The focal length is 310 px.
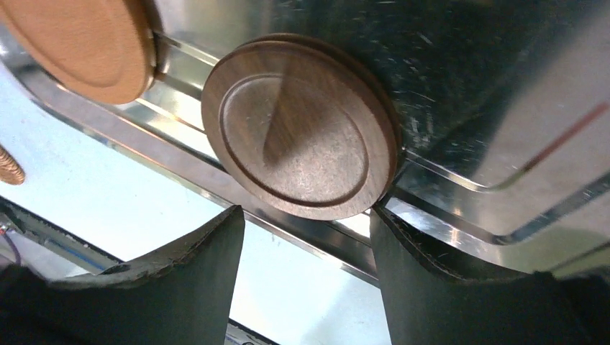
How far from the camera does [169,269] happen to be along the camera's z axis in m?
0.073

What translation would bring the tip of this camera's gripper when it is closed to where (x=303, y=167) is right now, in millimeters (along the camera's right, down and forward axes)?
(-1, -20, -20)

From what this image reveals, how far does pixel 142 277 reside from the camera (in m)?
0.062

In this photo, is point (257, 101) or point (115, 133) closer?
point (257, 101)

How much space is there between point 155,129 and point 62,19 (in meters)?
0.064

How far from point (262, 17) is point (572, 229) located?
0.142m

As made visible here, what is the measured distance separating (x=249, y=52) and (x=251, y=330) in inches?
14.56

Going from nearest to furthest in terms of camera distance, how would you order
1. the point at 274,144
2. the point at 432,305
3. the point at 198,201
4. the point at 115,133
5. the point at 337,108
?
the point at 432,305 → the point at 337,108 → the point at 274,144 → the point at 115,133 → the point at 198,201

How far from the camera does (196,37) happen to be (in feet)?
0.409

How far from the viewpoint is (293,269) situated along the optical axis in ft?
0.755

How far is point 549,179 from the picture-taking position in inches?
4.30

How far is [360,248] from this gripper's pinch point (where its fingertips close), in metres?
0.046

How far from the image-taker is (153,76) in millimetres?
148

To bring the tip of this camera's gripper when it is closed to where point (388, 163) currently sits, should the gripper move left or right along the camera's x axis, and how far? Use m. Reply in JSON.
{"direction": "right", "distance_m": 0.029}

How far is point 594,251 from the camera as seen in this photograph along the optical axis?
0.400 feet

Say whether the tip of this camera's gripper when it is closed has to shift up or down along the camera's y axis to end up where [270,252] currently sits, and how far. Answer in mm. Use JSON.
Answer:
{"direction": "down", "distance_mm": 41}

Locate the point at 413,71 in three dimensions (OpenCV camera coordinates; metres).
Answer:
(0.035, -0.034, 0.102)

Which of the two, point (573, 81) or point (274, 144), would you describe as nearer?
point (573, 81)

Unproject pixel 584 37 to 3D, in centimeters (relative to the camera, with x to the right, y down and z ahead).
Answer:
(7.2, -3.6, 8.0)

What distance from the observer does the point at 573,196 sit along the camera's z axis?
0.110 m

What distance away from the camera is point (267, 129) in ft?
0.409

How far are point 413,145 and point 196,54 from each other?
0.321ft

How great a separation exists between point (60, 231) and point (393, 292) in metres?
0.488

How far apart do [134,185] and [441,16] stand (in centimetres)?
23.4

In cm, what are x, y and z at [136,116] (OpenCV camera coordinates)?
(-9.9, -3.3, 17.7)

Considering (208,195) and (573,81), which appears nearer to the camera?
(573,81)

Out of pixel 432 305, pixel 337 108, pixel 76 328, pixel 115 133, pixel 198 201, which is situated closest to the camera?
pixel 76 328
